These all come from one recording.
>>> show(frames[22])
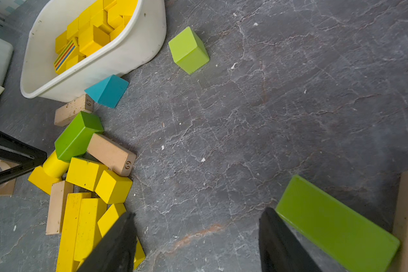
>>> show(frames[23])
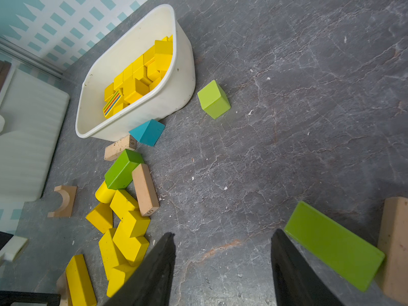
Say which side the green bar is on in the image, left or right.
left
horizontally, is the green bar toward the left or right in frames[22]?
right
